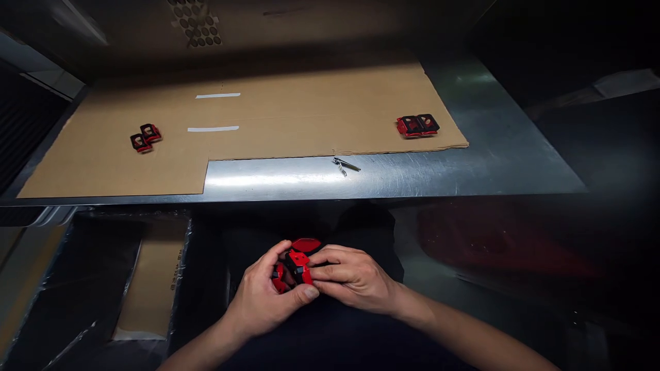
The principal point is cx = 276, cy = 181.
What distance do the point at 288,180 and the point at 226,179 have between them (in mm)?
135

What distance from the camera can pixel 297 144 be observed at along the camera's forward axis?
0.366m

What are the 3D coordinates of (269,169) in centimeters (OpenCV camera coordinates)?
(-1.4, -3.5, 35.0)

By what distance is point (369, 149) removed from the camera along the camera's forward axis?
344 mm

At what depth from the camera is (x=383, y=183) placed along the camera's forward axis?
31.7 cm

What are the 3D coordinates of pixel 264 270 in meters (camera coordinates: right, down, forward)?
(-0.015, 0.154, 0.213)

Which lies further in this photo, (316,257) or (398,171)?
(398,171)

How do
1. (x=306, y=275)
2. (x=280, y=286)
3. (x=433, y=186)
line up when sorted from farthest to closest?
(x=433, y=186), (x=280, y=286), (x=306, y=275)

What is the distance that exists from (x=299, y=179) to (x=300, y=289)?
0.225 meters

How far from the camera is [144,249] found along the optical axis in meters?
0.658

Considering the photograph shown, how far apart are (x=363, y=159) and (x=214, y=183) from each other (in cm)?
32.1

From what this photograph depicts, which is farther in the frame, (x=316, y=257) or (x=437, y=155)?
(x=437, y=155)

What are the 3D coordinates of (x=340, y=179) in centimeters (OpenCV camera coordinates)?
(13.0, -0.8, 32.8)

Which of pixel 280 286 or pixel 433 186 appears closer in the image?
pixel 280 286

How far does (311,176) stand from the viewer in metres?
0.335

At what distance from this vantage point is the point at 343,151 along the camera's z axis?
34.8 centimetres

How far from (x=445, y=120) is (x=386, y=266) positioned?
492 millimetres

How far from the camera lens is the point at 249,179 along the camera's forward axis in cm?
34.5

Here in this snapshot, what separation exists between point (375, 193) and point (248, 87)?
0.492 metres

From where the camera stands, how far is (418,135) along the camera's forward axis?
0.336 m

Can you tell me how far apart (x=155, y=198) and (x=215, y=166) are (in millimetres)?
158

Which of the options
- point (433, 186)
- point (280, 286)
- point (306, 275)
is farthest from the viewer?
point (433, 186)

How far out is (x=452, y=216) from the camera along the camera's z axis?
93.1cm
